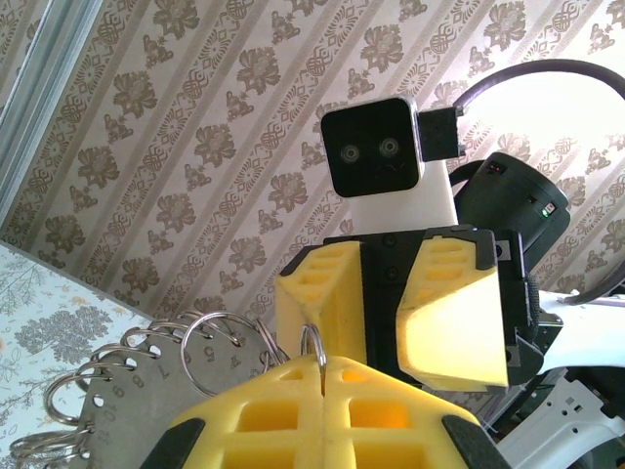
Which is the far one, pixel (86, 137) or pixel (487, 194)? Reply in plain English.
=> Pixel (86, 137) is the more distant one.
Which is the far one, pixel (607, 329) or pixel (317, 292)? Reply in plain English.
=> Pixel (607, 329) is the more distant one.
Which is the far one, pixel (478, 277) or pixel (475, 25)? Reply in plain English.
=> Pixel (475, 25) is the more distant one.
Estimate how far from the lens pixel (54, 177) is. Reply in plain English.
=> Somewhere near 0.617 m.
